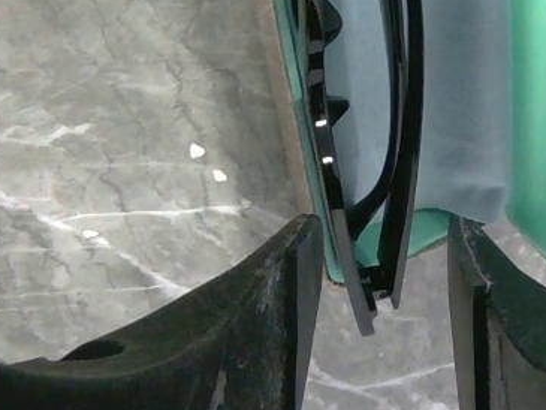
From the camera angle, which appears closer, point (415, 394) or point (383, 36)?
point (383, 36)

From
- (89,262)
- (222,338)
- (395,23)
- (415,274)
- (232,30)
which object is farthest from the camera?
(415,274)

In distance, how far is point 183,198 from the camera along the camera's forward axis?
0.633 feet

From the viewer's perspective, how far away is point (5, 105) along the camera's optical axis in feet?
0.540

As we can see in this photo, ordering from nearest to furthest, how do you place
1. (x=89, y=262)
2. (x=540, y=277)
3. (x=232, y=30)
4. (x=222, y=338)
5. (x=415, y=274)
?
(x=222, y=338)
(x=232, y=30)
(x=89, y=262)
(x=415, y=274)
(x=540, y=277)

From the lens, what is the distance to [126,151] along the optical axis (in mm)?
180

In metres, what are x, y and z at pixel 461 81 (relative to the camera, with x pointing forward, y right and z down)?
(0.182, 0.055, -0.036)

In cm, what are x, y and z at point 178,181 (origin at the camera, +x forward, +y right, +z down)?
(19.0, -2.5, -0.7)

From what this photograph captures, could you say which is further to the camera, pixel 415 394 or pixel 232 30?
pixel 415 394

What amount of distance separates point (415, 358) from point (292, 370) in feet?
0.543

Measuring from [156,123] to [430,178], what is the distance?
0.280 feet

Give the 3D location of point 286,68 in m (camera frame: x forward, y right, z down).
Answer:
(0.159, 0.004, -0.033)

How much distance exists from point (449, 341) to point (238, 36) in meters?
0.165

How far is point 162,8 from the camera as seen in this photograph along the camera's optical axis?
163 mm

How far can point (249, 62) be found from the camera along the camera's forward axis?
0.178 m

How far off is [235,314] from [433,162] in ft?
0.416

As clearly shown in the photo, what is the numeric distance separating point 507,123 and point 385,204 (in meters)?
0.051

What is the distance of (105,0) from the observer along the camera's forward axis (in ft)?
0.520

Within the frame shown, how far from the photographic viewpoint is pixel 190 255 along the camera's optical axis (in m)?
0.204

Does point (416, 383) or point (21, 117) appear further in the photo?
point (416, 383)

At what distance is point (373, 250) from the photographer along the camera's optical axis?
0.177 metres

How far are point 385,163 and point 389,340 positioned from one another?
0.369 feet

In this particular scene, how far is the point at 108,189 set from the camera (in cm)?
18.4
